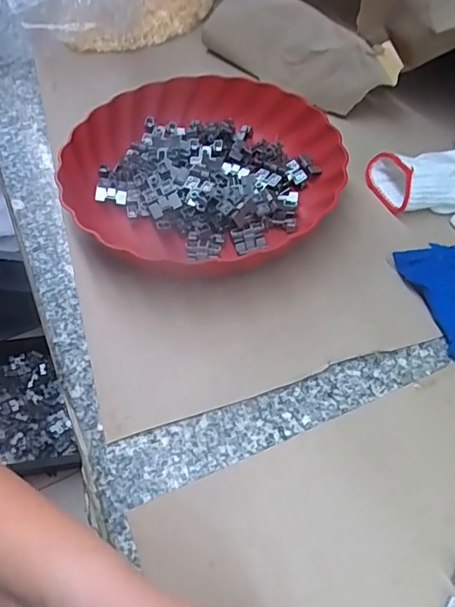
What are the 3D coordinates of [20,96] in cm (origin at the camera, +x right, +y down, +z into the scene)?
(-25.4, -25.4, 59.4)

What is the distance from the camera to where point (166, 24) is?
63.8 cm

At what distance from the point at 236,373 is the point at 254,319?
5.0 centimetres

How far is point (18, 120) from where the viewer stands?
0.551 metres

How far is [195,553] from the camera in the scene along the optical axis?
28.5cm

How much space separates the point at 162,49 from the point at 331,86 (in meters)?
0.261

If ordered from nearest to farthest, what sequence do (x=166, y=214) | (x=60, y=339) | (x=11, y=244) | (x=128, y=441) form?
(x=128, y=441) < (x=60, y=339) < (x=166, y=214) < (x=11, y=244)

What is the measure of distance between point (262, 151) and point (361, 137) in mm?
125

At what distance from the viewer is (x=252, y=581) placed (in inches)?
10.96

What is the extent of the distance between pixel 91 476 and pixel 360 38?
0.482 metres

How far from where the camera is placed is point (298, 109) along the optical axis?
0.470 metres

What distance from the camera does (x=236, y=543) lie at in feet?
0.946

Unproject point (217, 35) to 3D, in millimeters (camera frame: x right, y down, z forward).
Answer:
(-12, -336, 608)

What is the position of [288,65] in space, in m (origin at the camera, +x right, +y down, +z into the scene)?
(0.071, -0.274, 0.560)

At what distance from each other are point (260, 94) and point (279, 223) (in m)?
0.155

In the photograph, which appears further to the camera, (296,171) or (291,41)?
(291,41)

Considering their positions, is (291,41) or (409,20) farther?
(291,41)

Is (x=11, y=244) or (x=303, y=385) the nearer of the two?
(x=303, y=385)

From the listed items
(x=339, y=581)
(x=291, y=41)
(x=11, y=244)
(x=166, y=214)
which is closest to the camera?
(x=339, y=581)

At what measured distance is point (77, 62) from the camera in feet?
2.103

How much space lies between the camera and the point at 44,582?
0.214 m

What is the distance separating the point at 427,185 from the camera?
42.7 cm

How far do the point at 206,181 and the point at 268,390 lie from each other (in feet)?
0.642
